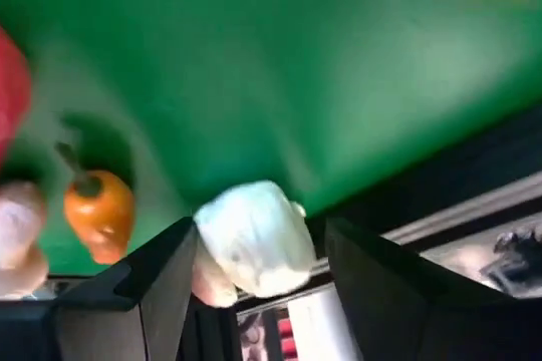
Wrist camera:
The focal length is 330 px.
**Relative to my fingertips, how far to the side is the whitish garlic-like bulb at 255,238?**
Left by 0.006 meters

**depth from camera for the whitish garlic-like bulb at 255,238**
0.093 meters

